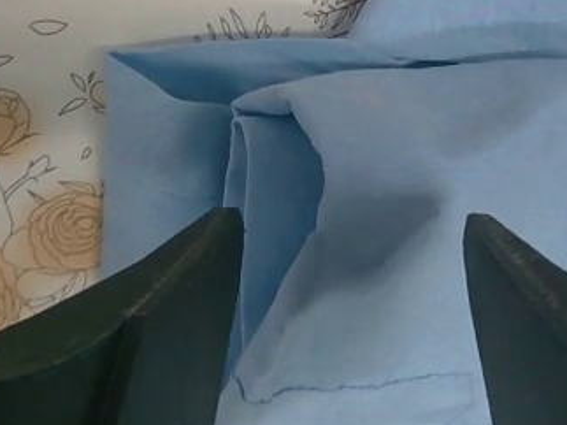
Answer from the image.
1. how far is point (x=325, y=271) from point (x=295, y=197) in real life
It's about 2.1 centimeters.
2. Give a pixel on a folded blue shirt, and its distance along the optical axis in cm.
(x=513, y=155), 19.3 centimeters
